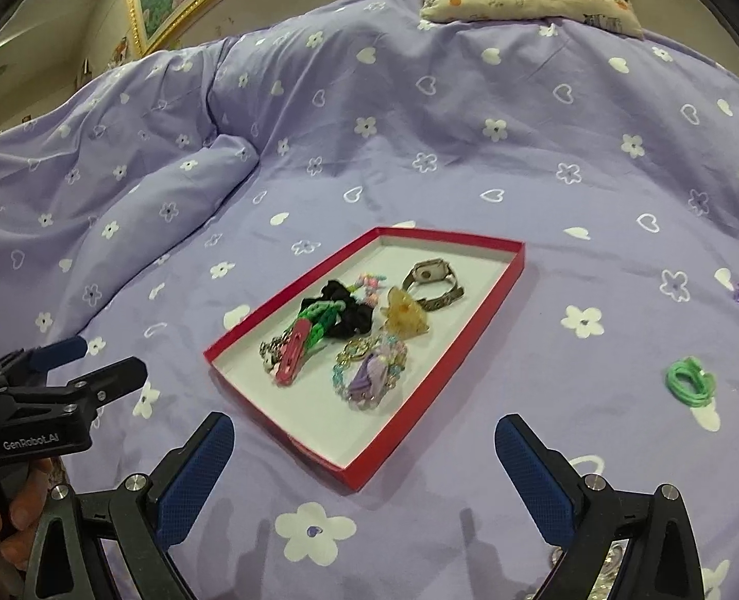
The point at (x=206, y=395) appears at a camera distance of 26.0 centimeters.
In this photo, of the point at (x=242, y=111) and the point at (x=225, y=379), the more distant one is the point at (x=242, y=111).
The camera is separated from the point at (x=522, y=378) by 20.8 centimeters.
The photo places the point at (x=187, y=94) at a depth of 68.7 centimeters.
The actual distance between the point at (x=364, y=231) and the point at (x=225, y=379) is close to 29.9 centimeters.
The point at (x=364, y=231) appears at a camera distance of 46.4 centimeters.
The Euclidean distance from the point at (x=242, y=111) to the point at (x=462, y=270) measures 73.5 centimeters.
